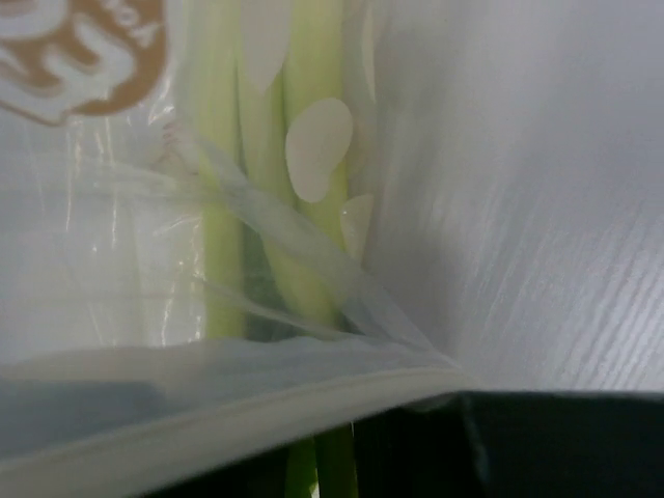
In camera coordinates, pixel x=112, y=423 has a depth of 3.2 cm.
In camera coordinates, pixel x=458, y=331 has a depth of 14.2 cm.
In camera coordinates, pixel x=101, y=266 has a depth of 19.4 cm.
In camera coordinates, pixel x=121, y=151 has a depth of 18.3 cm.
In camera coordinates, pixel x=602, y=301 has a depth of 12.5 cm.
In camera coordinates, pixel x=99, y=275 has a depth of 19.4 cm.
